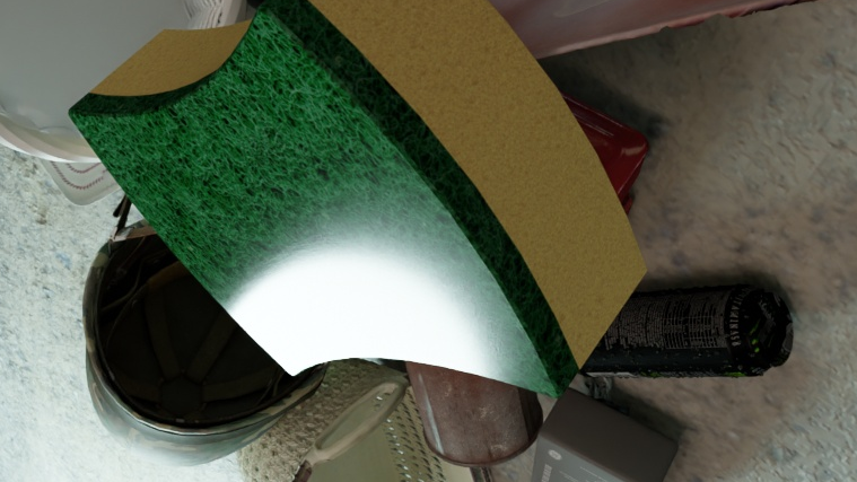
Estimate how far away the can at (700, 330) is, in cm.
62.5
